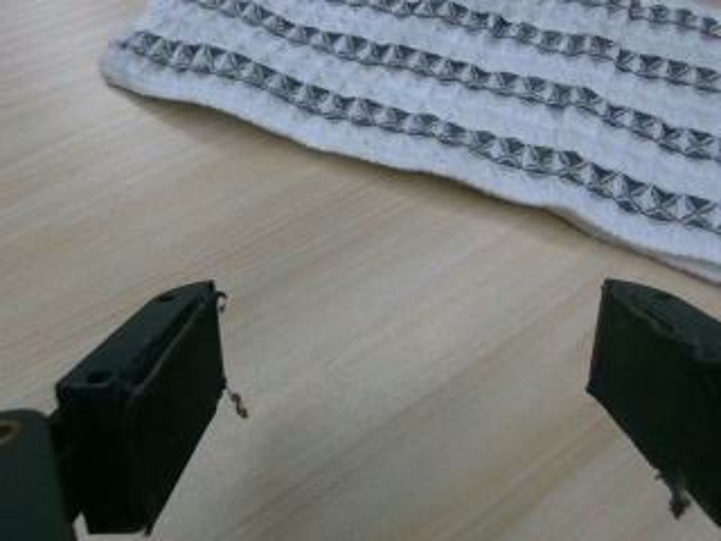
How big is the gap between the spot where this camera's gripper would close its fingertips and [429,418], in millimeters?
34

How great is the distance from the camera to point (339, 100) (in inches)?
7.12

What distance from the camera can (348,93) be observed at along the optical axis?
0.598 ft

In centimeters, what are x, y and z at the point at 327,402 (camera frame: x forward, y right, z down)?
(12.9, -0.9, 3.5)

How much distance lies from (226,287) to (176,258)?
0.064 feet

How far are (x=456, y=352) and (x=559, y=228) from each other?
5.7 centimetres

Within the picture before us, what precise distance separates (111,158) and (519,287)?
0.474 feet

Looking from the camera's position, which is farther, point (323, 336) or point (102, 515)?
point (323, 336)

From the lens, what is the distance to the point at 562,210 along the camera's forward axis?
0.512 feet

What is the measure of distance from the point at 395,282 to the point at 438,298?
0.01 metres

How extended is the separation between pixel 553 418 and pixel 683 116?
13.1cm

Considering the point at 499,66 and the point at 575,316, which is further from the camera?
the point at 499,66

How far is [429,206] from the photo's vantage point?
16.2cm

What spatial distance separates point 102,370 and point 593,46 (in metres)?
0.21

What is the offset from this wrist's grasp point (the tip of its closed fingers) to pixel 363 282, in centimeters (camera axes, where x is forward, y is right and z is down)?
(3.4, -1.1, -0.4)

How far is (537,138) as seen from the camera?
0.17 m

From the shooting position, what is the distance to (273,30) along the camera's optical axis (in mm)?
198

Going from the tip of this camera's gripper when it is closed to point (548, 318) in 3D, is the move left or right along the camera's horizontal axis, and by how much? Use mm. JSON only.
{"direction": "right", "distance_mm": 43}

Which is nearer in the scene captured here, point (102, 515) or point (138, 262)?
point (102, 515)

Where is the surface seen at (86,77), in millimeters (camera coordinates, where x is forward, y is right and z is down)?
(194, -108, -76)

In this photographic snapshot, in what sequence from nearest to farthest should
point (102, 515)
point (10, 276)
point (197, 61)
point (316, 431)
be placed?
point (102, 515) < point (316, 431) < point (10, 276) < point (197, 61)

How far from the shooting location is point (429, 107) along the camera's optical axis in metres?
0.18

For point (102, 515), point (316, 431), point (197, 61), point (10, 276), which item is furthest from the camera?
point (197, 61)

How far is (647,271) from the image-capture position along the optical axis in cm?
15.0

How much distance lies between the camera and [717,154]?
16.9cm

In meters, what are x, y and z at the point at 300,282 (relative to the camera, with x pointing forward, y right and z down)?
(0.148, -0.018, 0.004)

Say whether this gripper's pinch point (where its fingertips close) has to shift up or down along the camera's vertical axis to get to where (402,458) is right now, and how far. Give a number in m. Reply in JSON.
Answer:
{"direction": "down", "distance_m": 0.040}
